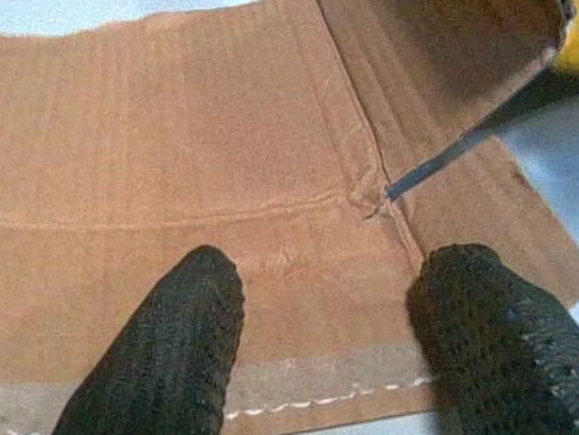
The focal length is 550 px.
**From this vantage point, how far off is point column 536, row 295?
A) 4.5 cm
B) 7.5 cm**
B)

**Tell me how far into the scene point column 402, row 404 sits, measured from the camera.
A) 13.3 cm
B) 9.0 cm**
B)

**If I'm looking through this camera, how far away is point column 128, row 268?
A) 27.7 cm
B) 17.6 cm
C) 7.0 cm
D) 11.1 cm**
D)

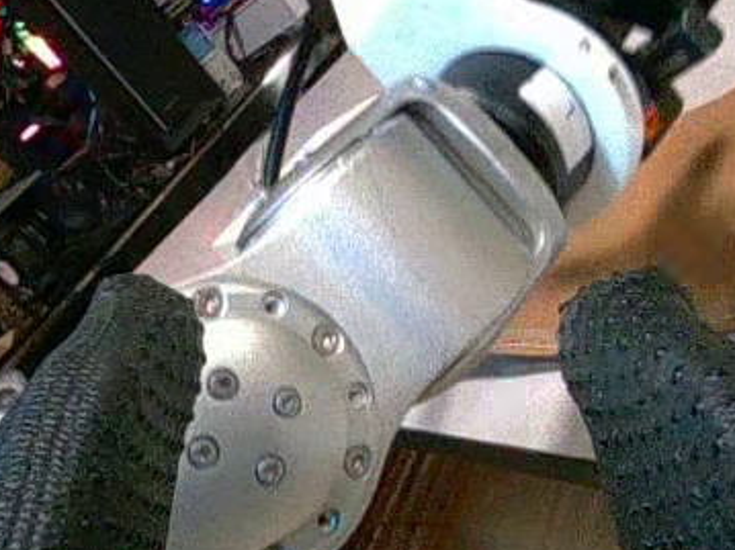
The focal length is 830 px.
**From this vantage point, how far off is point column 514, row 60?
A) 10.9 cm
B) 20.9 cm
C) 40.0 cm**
B)

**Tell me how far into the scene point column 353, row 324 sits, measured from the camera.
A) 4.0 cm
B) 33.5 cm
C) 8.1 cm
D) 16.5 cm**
D)

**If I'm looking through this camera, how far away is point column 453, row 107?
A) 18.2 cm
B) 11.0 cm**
A)

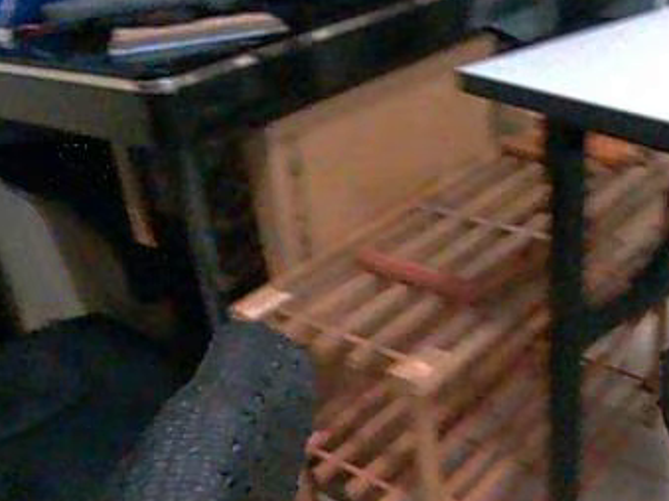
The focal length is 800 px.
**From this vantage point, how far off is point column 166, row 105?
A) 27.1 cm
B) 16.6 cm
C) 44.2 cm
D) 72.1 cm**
D)

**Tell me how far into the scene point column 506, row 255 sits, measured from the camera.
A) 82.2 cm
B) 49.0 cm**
A)

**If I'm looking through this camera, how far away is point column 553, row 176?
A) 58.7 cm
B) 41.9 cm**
A)

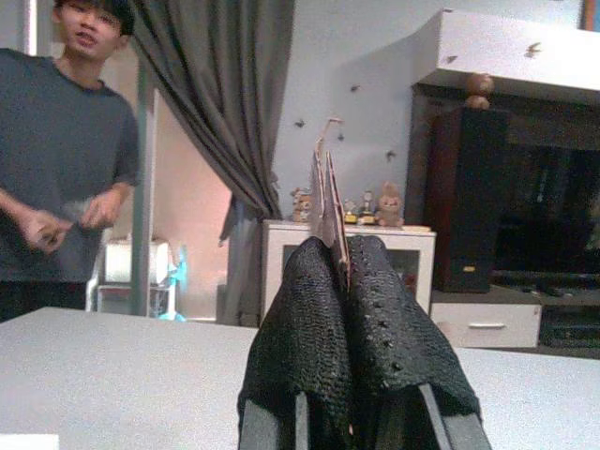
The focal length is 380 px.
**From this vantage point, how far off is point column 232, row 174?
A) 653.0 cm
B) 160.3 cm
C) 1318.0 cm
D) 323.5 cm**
B)

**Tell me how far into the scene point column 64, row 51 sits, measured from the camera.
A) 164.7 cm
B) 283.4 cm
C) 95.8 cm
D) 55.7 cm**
C)

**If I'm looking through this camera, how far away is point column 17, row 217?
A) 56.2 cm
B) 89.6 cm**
B)

